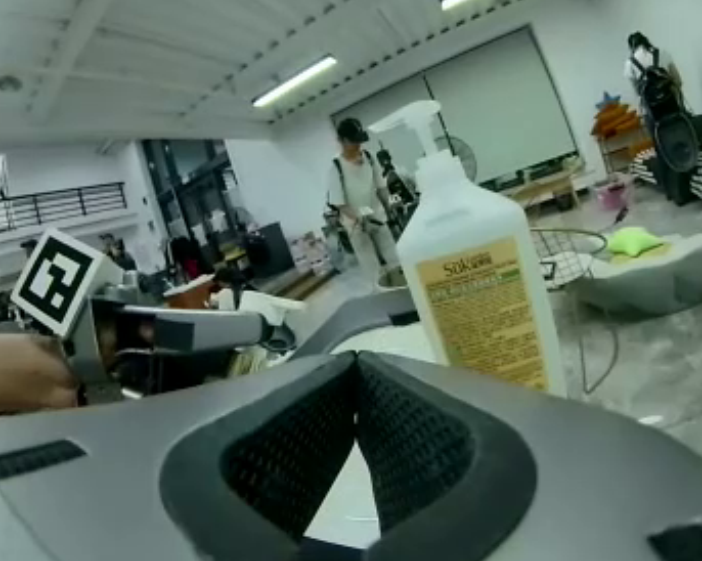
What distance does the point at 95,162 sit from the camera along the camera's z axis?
352.7cm

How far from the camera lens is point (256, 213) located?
15.647 ft

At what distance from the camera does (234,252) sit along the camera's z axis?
486.2cm

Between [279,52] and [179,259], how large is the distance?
3.29m

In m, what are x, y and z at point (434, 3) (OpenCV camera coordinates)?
(0.996, -3.187, 2.617)

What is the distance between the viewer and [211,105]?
3.44 metres

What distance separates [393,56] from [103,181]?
4758 mm

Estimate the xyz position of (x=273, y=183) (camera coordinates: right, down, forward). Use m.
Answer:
(-1.282, -1.545, 4.768)

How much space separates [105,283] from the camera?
7.79 inches

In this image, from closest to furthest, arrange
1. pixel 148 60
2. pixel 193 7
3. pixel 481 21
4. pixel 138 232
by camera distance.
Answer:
pixel 193 7 → pixel 148 60 → pixel 481 21 → pixel 138 232

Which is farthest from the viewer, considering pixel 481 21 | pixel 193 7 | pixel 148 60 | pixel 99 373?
pixel 481 21

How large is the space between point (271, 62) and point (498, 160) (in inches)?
132.90

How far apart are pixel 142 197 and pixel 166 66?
2375 mm

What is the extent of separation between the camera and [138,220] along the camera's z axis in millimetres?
4113

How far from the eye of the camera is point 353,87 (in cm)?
426.8

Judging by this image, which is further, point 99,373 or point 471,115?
point 471,115

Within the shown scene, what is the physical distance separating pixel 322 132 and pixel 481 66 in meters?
2.74

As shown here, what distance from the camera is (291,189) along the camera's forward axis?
189.97 inches

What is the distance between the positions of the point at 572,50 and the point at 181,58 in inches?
190.49

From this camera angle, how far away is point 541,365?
21.3cm

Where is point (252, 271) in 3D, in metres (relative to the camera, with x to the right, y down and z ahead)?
(-1.621, -0.120, 5.046)

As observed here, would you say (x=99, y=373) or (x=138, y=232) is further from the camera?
(x=138, y=232)
